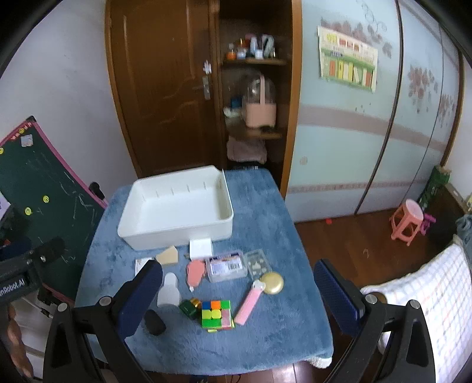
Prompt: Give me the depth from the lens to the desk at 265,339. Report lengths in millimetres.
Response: Approximately 291 mm

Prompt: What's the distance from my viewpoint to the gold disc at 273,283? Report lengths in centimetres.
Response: Approximately 36.4 cm

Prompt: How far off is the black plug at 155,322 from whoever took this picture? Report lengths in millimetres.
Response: Approximately 296 mm

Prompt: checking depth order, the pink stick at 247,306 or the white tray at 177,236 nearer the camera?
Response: The pink stick

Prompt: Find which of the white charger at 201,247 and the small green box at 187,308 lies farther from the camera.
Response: The white charger

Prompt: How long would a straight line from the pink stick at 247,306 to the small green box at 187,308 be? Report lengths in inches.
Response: Approximately 4.7 in

